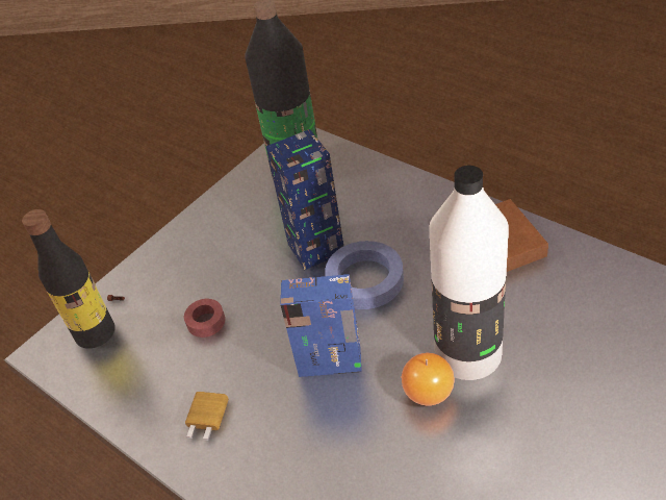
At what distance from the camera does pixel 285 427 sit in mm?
1018

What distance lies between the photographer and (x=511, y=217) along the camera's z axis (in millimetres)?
1191

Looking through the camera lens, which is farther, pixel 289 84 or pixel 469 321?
pixel 289 84

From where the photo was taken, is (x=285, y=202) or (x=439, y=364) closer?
(x=439, y=364)

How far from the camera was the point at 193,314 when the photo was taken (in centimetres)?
114.8

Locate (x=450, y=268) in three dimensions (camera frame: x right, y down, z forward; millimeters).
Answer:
(130, 20, 894)

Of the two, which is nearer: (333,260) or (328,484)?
(328,484)

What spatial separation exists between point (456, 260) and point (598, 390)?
0.283 m

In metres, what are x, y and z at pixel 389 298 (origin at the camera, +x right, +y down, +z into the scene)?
(0.080, 0.069, 1.138)

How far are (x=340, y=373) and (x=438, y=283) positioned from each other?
214 mm

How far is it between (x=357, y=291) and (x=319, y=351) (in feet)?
0.442

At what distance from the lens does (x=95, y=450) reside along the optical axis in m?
2.093

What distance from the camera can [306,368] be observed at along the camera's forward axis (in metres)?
1.055

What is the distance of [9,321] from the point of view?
245.0 cm

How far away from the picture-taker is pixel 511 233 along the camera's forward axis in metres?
1.167

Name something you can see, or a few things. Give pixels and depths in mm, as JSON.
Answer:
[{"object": "bottle", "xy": [69, 284], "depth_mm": 1056}, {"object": "box", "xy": [322, 325], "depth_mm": 992}]

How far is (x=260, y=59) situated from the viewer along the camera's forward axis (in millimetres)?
1173

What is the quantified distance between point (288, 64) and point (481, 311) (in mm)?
482
